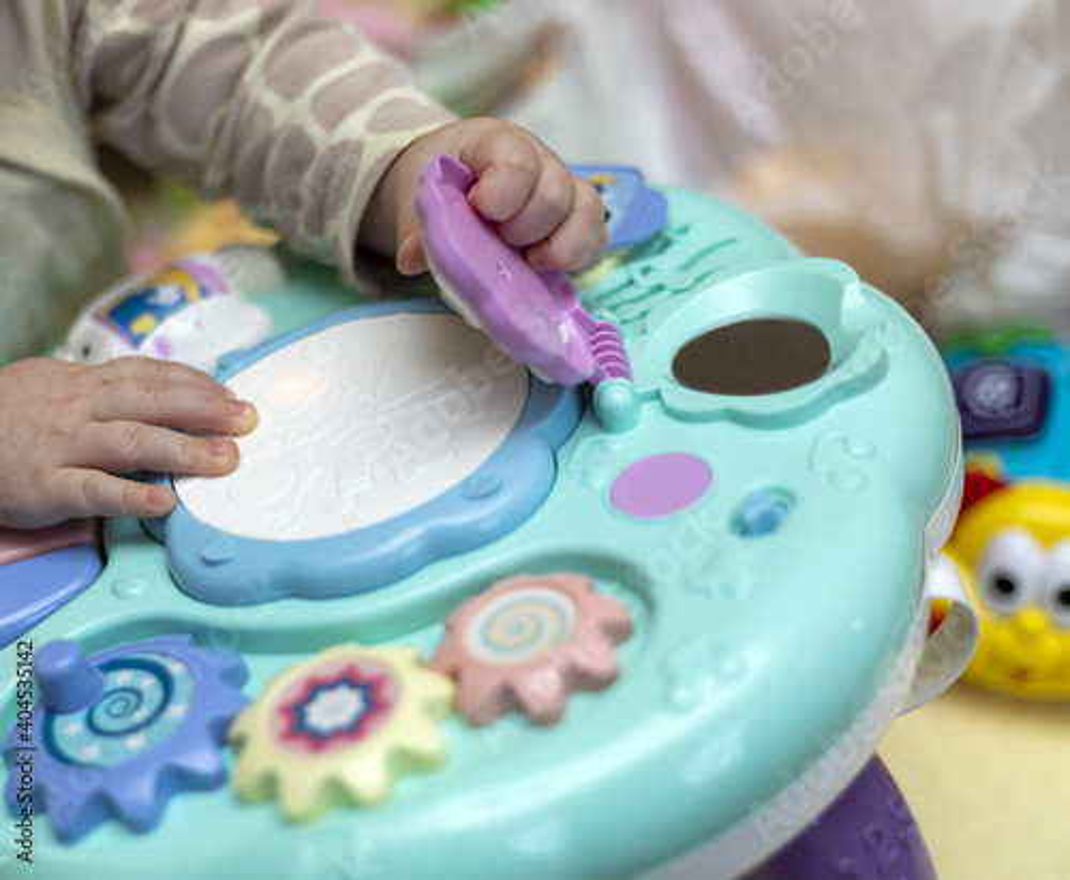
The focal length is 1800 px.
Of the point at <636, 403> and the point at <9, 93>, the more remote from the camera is the point at <9, 93>.
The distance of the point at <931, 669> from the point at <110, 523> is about 284 mm.
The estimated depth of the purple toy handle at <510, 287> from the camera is 562 mm.
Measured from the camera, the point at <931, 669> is 611 mm away.
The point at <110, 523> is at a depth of 616 mm.
